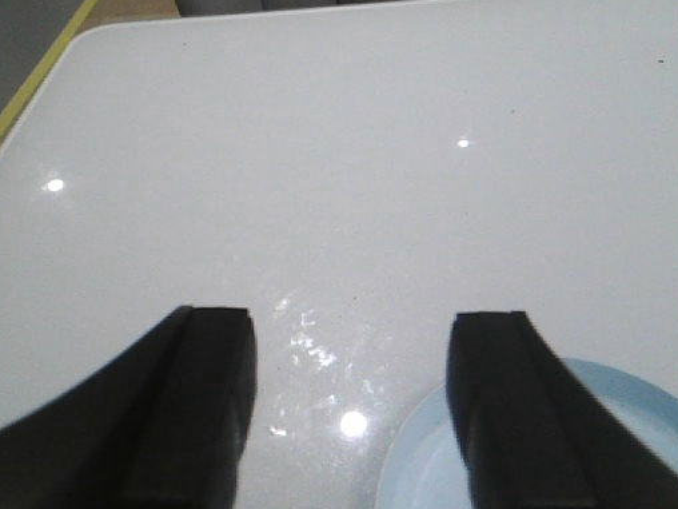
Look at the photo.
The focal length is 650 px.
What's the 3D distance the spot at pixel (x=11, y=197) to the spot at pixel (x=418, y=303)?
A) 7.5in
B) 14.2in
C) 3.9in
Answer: B
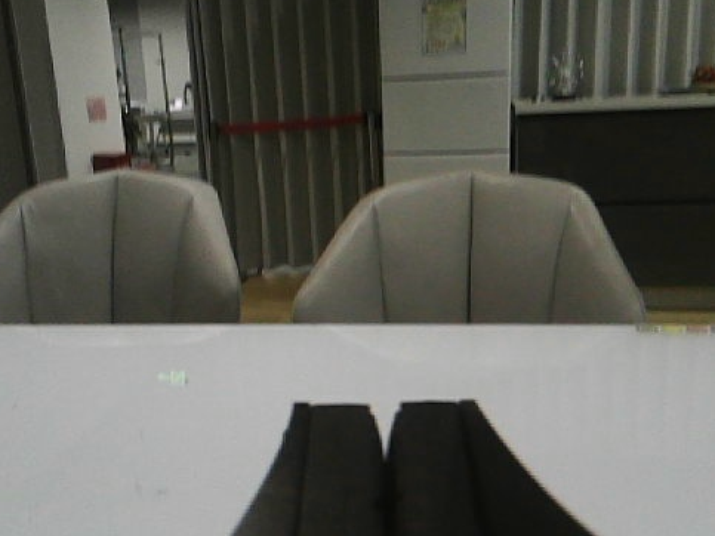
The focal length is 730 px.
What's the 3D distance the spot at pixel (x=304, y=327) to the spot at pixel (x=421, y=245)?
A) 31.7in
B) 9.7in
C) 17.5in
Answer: B
